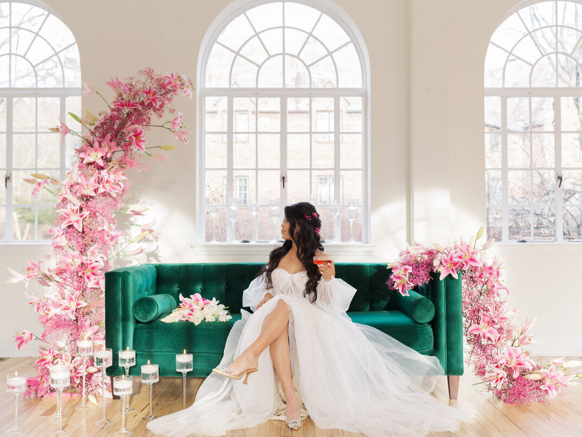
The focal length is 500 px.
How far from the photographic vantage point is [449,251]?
3.22m

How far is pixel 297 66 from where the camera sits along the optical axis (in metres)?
4.54

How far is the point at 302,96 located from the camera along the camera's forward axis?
4.54 metres

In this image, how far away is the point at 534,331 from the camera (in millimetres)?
4330

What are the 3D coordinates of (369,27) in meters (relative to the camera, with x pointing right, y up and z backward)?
(0.67, 1.64, -4.31)

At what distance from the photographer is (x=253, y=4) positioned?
14.7 feet

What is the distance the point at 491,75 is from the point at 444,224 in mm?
1531

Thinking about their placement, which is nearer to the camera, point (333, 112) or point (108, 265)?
point (108, 265)

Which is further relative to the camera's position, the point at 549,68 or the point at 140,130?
the point at 549,68

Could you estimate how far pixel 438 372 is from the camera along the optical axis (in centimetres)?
300

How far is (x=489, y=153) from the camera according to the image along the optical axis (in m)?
4.56

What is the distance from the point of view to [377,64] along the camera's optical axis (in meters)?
4.28

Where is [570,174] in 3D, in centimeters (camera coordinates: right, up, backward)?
(252, 40, -453)

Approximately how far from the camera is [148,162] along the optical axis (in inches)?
166

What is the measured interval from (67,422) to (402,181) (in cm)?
301

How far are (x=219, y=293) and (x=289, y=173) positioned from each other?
4.27 feet

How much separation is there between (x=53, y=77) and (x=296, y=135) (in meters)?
2.28

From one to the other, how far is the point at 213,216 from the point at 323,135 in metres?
1.24

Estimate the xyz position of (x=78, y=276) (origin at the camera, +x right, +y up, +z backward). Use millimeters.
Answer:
(-1395, -377, -3268)

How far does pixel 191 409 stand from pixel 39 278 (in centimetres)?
143

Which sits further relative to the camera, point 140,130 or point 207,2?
point 207,2
